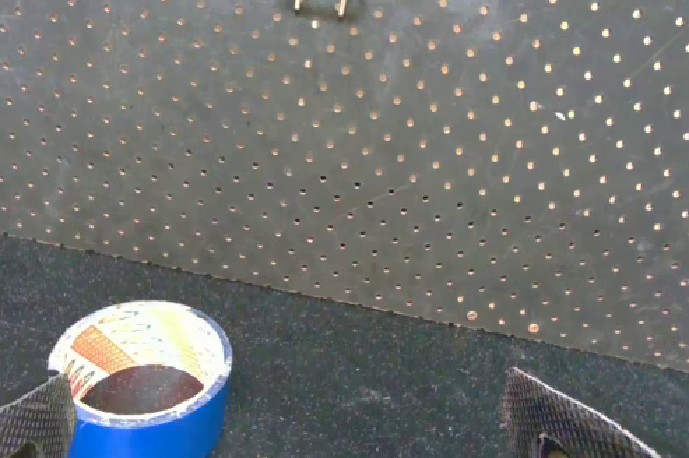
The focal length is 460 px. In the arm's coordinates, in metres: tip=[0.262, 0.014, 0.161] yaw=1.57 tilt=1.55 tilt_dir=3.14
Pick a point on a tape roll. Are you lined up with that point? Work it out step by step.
Tape roll: at (130, 448)
Going straight down, the gripper lands: below the image
Gap right in the image ≈ -0.055 m
Gap up in the image ≈ 0.063 m
Image right, in the arm's axes = (cos(yaw), sin(yaw)) = (cos(1.57), sin(1.57)) = (0.001, 1.000)
Image up, in the arm's axes = (-sin(yaw), cos(yaw)) = (-1.000, 0.001)
Move = gap right × image right + gap up × image up = -0.055 × (0.001, 1.000) + 0.063 × (-1.000, 0.001) = (-0.063, -0.055) m
Goal = tip + move = (0.262, 0.014) + (-0.063, -0.055) = (0.199, -0.041) m
Distance to move = √((-0.063)² + (-0.055)²) = 0.084 m
Lined up (within 0.02 m)? 0.084 ≥ 0.02, so no
